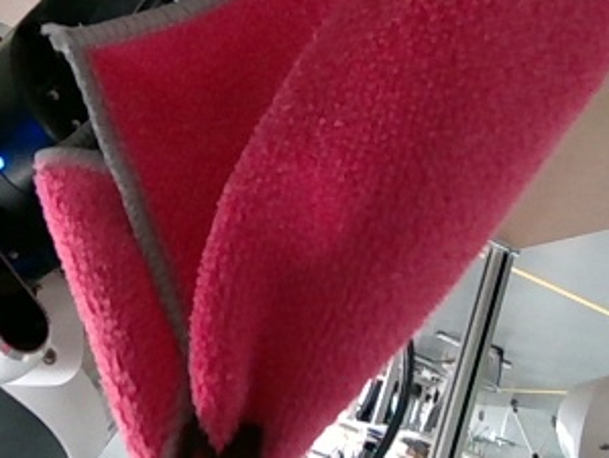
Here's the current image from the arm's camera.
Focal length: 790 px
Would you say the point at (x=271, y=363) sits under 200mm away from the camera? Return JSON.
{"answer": true}
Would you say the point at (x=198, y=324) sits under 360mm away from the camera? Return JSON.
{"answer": true}
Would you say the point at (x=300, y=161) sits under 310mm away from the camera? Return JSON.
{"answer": true}
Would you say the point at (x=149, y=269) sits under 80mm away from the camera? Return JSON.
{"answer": false}
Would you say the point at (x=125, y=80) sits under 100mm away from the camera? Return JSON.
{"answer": false}
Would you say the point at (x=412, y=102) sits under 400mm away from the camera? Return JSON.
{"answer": true}
